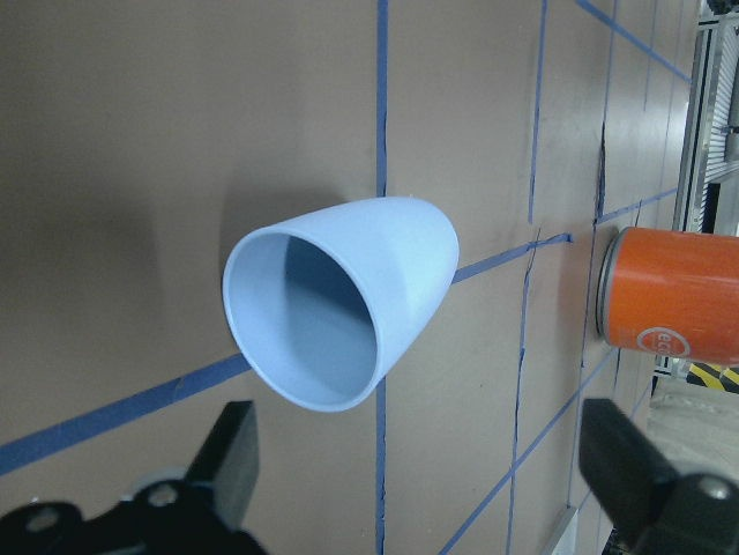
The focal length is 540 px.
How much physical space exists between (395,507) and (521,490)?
0.937 feet

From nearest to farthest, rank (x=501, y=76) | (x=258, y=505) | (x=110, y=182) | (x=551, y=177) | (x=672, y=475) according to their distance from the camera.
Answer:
(x=672, y=475) < (x=110, y=182) < (x=258, y=505) < (x=501, y=76) < (x=551, y=177)

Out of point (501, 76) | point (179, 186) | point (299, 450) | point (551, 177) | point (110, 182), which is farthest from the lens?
point (551, 177)

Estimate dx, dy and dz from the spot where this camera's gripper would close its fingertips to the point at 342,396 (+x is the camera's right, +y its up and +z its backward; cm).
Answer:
(-2.6, -1.0, -5.9)

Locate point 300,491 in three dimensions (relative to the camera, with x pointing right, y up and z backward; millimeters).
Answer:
(-43, -118, -295)

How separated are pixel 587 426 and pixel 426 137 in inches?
9.67

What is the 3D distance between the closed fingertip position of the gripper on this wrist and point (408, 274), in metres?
0.073

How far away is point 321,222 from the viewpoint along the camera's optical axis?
212mm

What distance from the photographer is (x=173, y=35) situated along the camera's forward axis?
7.81 inches

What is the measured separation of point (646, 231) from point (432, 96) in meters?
0.554

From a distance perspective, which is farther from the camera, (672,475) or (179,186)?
(179,186)

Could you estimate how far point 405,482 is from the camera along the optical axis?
389mm

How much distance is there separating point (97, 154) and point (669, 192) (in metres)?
1.199

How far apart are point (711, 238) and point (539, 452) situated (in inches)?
14.75

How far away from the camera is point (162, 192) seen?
0.204 m

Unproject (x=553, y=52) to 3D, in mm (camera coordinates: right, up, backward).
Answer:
(162, 207, -500)

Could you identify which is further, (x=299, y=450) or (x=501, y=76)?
(x=501, y=76)

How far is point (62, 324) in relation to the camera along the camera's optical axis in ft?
0.594

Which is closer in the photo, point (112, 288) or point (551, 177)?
point (112, 288)

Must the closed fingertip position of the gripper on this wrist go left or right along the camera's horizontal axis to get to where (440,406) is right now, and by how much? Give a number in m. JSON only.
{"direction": "right", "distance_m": 0.036}

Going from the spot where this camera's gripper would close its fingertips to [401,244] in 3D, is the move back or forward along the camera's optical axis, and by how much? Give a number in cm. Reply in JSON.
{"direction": "forward", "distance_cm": 6.9}

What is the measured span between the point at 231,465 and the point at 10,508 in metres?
0.109

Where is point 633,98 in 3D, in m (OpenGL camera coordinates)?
(0.363, 0.251, -0.768)

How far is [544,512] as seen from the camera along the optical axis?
705 millimetres

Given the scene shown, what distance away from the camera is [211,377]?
235mm

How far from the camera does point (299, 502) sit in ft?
0.969

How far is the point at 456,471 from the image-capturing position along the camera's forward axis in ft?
1.507
